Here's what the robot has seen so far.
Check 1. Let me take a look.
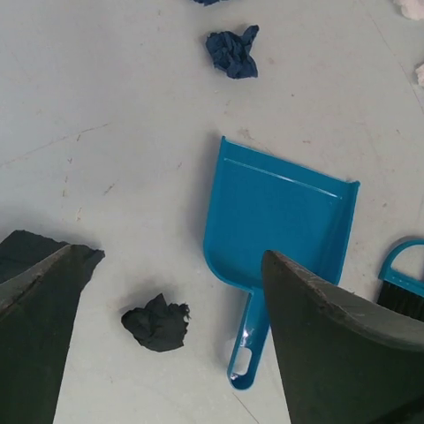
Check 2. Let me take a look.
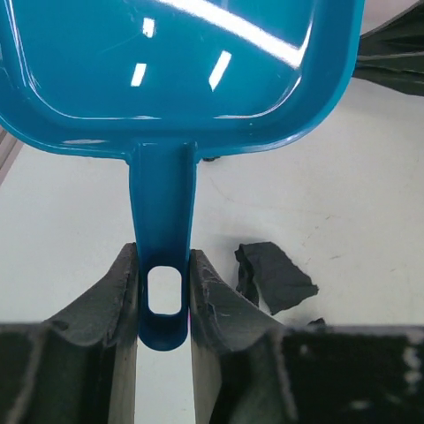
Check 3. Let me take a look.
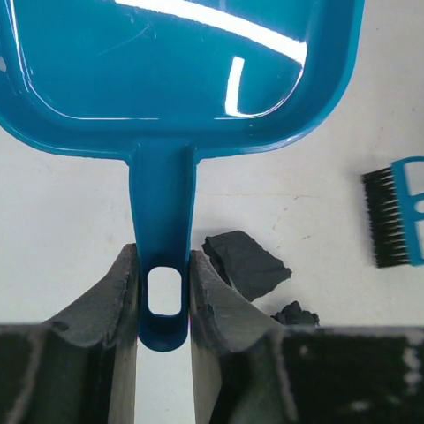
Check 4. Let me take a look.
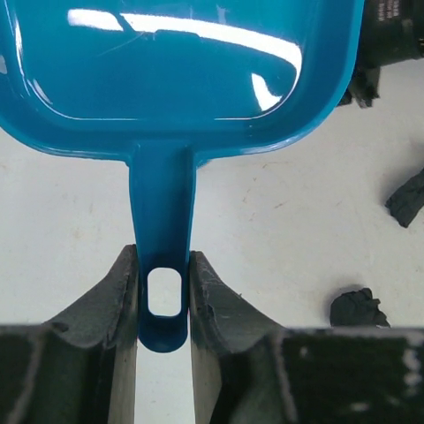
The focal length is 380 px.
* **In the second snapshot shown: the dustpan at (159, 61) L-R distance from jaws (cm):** left: 0.3
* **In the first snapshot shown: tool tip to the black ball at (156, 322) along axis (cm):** 3.1
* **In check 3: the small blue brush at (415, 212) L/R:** right
